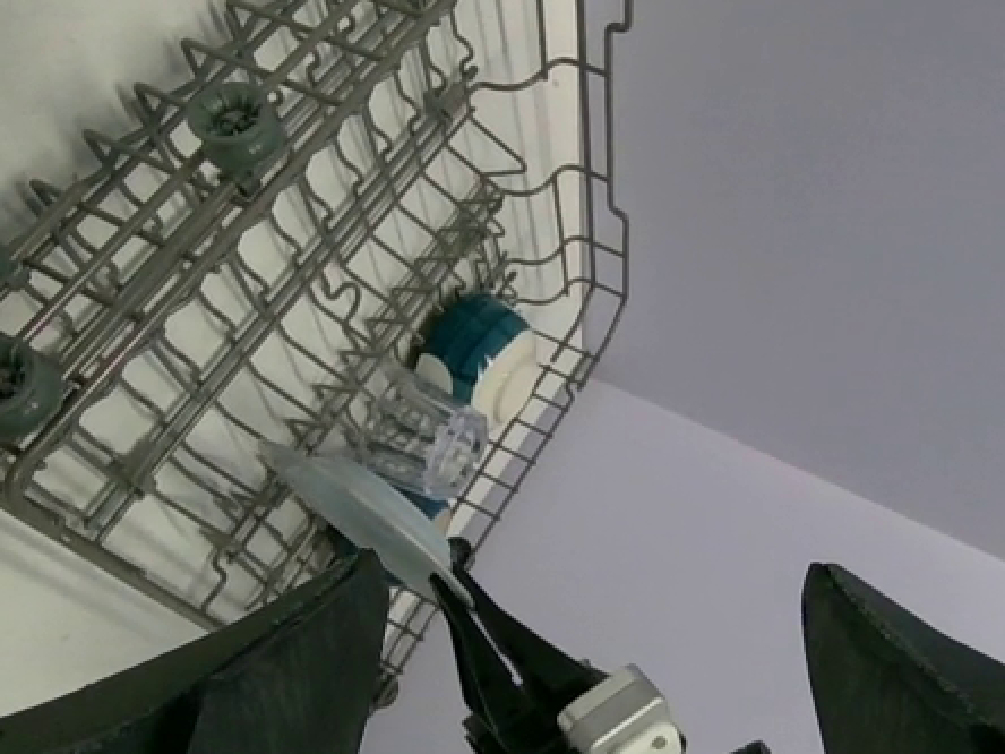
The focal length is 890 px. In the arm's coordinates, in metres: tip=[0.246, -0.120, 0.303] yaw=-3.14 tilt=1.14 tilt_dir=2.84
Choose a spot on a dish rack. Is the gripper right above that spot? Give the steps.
Dish rack: at (213, 302)
Where the gripper would land: left of the image
Gap right in the image: about 0.102 m
Gap up in the image: about -0.241 m
Image right, in the arm's axes = (cos(yaw), sin(yaw)) = (cos(-3.14), sin(-3.14)) = (-1.000, -0.002)
Image up, in the arm's axes = (-sin(yaw), cos(yaw)) = (0.002, -1.000)
Move = gap right * image right + gap up * image up = 0.102 * (-1.000, -0.002) + (-0.241) * (0.002, -1.000) = (-0.102, 0.241) m
Target = tip + move = (0.246, -0.120) + (-0.102, 0.241) = (0.144, 0.121) m
Length of the move = sqrt((-0.102)^2 + 0.241^2) = 0.262 m
Lined up (within 0.02 m)? 0.262 >= 0.02, so no
